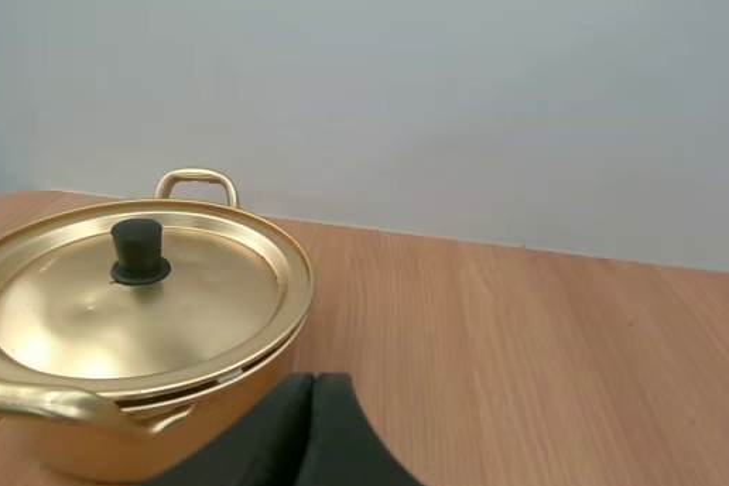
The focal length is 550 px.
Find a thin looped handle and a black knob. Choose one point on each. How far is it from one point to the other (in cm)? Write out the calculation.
Thin looped handle: pixel (192, 174), depth ~ 36.2 cm
Black knob: pixel (139, 264), depth ~ 25.4 cm
Difference in the image plane ~ 5.9 cm
Depth difference = 36.2 - 25.4 = 10.8 cm
Total distance = sqrt(difference in the image plane**2 + depth difference**2) = sqrt(5.9**2 + 10.8**2) = 12.3 cm
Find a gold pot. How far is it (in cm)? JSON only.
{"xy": [123, 363], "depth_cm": 21.8}
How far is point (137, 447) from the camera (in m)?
0.219
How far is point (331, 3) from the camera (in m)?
0.403
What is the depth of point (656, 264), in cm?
50.1
